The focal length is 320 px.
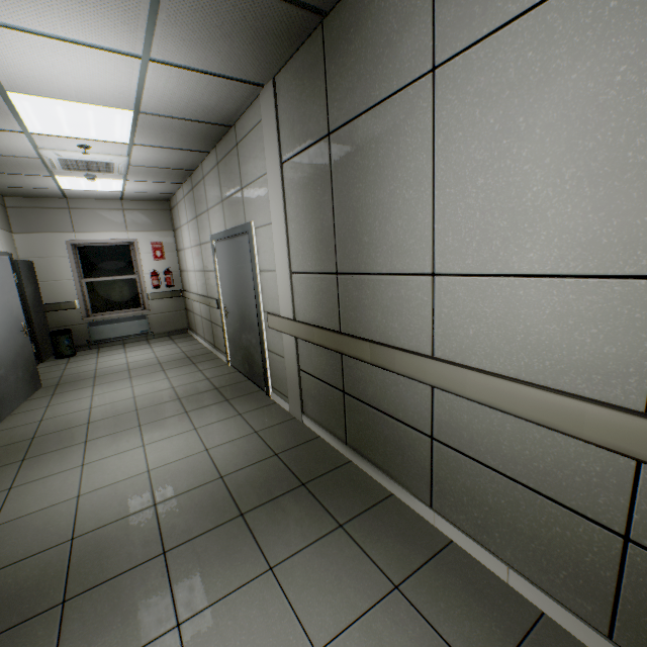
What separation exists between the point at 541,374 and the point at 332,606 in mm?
1537

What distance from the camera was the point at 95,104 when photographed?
3066 mm

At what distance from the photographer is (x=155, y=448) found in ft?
10.5

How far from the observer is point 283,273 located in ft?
10.7

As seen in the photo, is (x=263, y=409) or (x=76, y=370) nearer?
(x=263, y=409)

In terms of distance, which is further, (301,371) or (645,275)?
(301,371)

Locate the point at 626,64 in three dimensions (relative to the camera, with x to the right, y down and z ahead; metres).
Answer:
(0.97, -0.83, 1.04)

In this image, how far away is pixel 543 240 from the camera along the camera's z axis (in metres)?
1.32

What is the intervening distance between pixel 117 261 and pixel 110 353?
2.24 m

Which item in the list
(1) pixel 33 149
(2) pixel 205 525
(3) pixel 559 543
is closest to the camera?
(3) pixel 559 543

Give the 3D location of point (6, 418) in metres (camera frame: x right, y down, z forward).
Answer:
(-4.03, 1.20, 4.12)

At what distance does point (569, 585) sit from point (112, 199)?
911 centimetres

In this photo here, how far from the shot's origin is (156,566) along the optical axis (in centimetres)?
193

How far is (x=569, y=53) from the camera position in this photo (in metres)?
1.15

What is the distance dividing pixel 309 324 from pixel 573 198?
2.10 m

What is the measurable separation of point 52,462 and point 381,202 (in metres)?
3.75

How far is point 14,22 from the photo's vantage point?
6.60 feet

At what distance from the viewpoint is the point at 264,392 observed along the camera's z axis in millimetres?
4355

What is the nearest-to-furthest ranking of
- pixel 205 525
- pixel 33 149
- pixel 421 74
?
pixel 421 74
pixel 205 525
pixel 33 149

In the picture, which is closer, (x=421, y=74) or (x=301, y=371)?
(x=421, y=74)

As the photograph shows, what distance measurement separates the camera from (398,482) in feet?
7.70

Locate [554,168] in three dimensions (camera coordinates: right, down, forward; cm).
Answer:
(89, -60, 124)

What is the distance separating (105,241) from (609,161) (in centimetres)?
868
